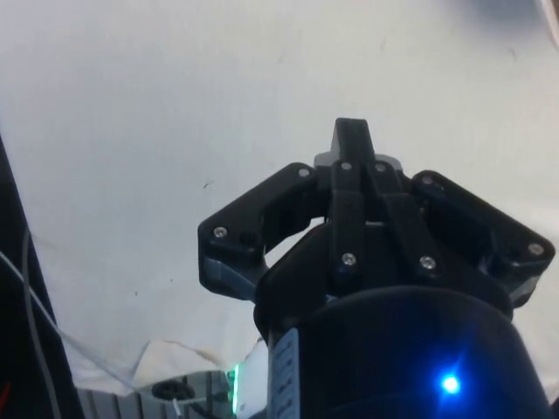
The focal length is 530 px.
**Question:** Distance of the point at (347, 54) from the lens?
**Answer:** 53.2 cm

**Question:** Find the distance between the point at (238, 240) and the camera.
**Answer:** 15.2 cm

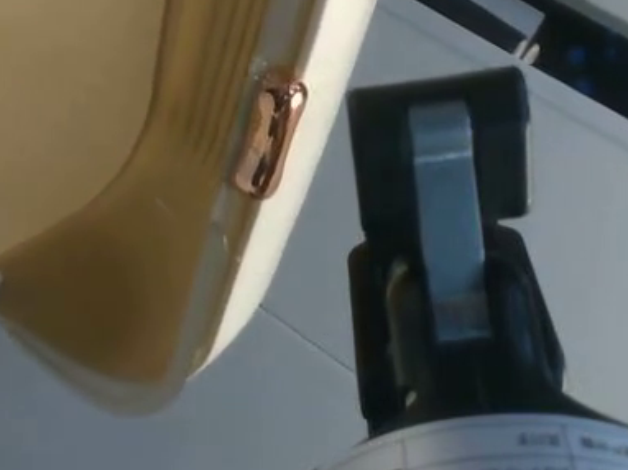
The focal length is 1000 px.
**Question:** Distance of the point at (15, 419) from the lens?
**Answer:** 132.8 cm

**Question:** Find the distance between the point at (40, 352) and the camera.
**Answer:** 41.8 cm

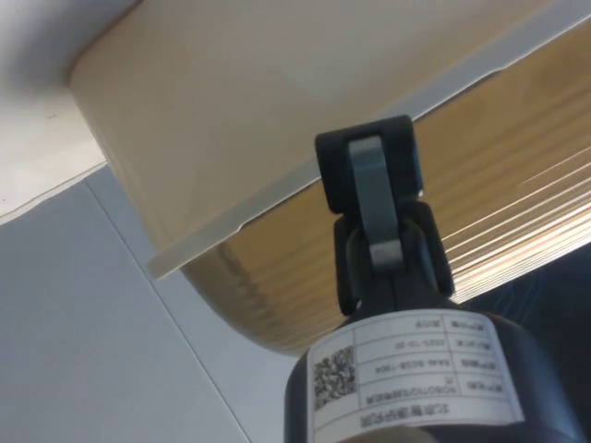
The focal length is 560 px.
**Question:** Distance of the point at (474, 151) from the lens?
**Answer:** 27.1 cm

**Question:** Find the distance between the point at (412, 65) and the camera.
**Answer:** 25.8 cm

